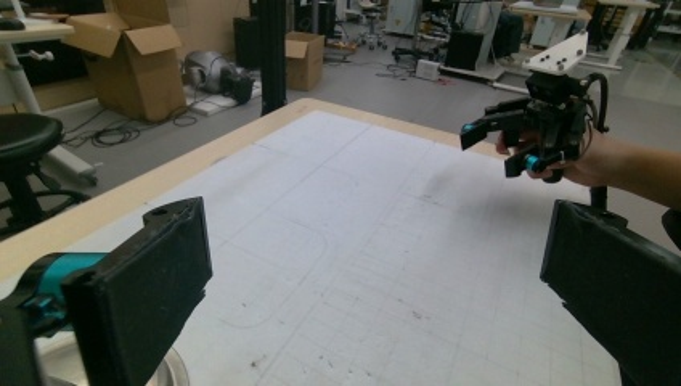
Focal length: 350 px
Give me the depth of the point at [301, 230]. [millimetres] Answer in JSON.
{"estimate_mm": 403}
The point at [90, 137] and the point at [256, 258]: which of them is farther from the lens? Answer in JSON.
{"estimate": "point at [90, 137]"}
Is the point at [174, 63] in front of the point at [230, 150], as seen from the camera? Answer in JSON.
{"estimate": false}
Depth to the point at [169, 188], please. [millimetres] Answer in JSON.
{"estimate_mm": 451}
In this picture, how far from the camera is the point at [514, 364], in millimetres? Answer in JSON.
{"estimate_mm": 284}
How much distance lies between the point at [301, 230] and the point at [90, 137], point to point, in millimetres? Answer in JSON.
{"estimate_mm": 1970}
